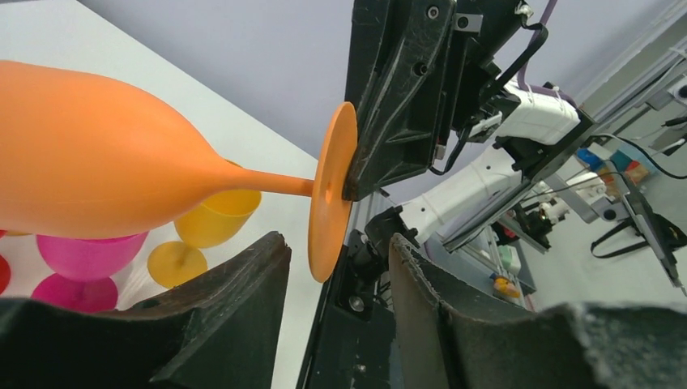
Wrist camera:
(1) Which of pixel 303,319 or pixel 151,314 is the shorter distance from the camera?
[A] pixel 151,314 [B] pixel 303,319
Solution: [A]
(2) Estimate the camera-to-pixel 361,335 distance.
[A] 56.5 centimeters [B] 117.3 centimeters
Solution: [A]
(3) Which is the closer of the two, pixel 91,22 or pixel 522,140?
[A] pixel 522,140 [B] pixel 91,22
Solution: [A]
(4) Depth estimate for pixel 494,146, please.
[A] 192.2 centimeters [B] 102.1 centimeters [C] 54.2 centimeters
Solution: [C]
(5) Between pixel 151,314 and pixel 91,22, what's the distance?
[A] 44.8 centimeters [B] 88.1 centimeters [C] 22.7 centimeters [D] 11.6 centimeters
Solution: [B]
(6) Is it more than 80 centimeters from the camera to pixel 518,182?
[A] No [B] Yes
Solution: [A]
